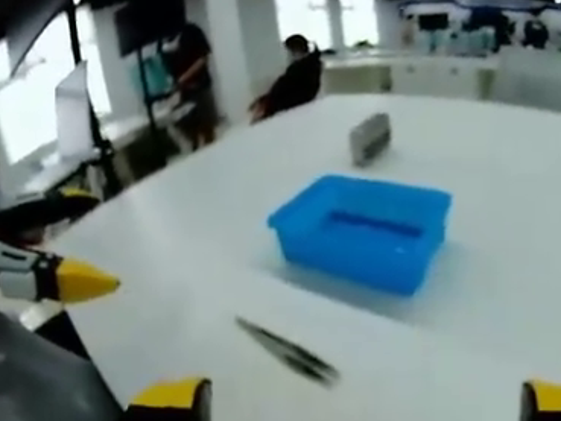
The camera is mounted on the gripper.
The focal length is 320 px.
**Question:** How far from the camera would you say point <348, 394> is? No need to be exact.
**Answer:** About 20 centimeters

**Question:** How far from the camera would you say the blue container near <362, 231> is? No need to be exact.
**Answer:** About 37 centimeters

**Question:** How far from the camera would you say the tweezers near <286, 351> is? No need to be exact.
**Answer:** About 25 centimeters

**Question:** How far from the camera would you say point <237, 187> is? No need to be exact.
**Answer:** About 58 centimeters

